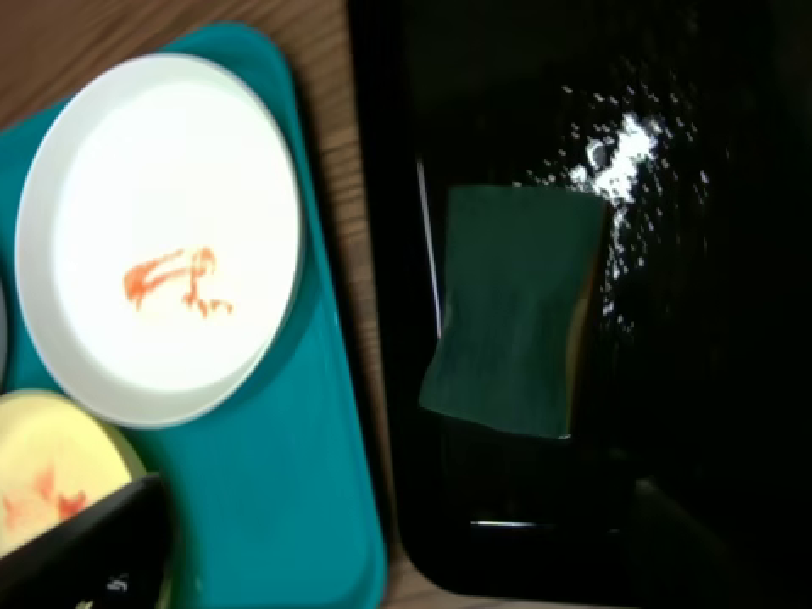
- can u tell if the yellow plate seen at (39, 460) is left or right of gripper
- Left
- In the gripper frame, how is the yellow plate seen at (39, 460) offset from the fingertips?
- 0.214 m left, 0.148 m down and 0.182 m forward
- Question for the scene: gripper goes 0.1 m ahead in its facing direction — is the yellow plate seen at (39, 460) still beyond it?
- Yep
